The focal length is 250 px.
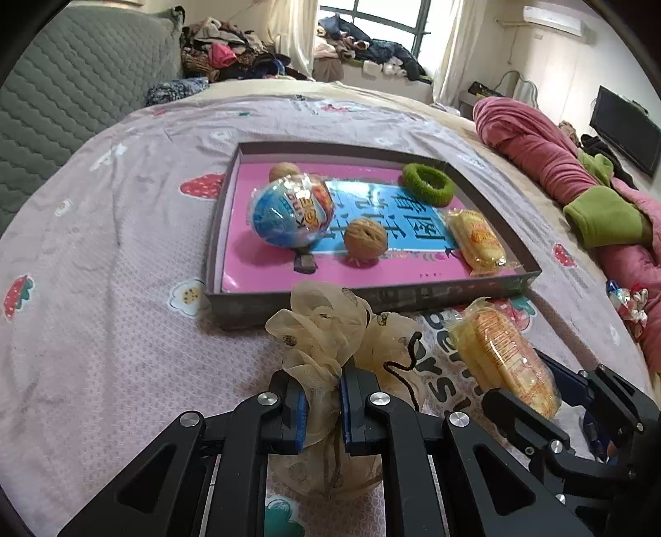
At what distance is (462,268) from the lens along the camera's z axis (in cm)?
21.8

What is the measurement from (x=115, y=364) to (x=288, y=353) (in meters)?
0.117

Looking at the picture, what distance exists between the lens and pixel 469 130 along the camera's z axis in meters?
0.854

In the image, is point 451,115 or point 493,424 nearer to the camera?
point 493,424

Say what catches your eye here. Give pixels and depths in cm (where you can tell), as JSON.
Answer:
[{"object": "small wrapped cake", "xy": [475, 240], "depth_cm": 21.1}, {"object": "beige mesh drawstring pouch", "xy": [326, 331]}, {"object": "yellow wrapped biscuit pack", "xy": [504, 355], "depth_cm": 10.6}, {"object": "pale pink printed sheet", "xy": [103, 331]}, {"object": "shallow grey box", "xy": [372, 295]}, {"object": "window", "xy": [396, 32]}]

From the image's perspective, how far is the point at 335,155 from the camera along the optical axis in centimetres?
30.3

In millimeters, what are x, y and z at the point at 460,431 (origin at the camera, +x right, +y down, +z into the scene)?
(39, 43, 58)

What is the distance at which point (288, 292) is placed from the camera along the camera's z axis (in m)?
0.138

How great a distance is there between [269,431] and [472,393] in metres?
0.137

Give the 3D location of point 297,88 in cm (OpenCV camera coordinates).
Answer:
(-12.5, -83.7, 86.0)

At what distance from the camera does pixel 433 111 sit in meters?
1.052

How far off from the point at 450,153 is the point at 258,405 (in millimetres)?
568

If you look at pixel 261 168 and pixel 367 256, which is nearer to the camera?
pixel 367 256

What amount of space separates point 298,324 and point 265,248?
114mm

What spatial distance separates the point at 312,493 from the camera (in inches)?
3.04

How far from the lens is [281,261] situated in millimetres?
191

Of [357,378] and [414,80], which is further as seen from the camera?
[414,80]

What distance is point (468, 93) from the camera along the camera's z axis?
2.022 m
